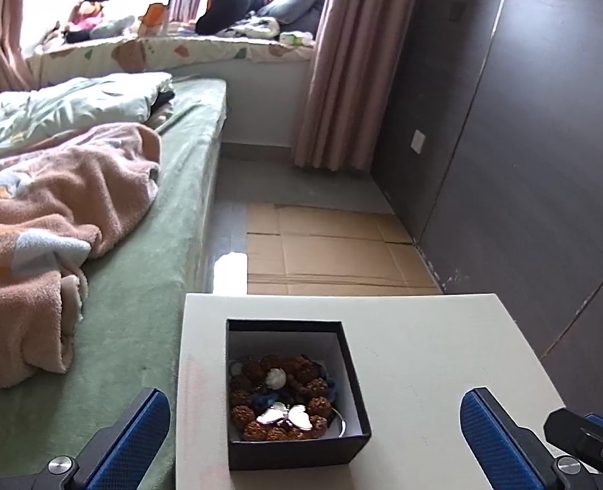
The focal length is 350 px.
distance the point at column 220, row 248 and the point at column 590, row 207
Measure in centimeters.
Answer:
approx 111.9cm
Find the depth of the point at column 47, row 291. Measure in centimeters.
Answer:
About 26.2cm from the camera.
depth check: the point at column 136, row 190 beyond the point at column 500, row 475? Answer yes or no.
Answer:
yes
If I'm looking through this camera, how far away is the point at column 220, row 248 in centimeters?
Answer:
119.5cm, roughly.
